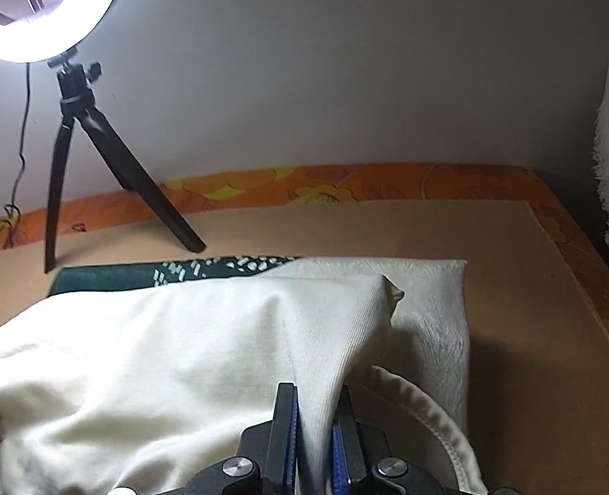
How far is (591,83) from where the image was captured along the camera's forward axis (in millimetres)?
319

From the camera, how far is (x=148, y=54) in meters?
0.330

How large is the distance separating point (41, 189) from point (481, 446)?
22.09 inches

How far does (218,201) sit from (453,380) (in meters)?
0.299

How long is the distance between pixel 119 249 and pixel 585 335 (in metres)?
0.418

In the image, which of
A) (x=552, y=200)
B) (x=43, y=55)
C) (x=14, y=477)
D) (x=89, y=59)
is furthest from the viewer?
(x=552, y=200)

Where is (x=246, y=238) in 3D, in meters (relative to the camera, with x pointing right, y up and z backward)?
(-0.052, 0.009, -0.337)

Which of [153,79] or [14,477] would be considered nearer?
[14,477]

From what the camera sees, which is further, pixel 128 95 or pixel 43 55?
pixel 128 95

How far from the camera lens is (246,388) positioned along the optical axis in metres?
0.144

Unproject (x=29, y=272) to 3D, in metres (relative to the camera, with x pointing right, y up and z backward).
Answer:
(-0.302, -0.017, -0.333)

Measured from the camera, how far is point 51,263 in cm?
32.6

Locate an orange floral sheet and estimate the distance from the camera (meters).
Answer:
(365, 182), 0.396 meters

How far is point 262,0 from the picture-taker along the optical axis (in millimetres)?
304

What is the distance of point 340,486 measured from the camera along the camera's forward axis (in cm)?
6.8

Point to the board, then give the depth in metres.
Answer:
(518,336), 0.236 metres

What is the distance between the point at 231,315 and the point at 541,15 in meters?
0.410

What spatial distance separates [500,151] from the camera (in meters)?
0.402

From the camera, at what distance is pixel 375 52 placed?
13.28 inches
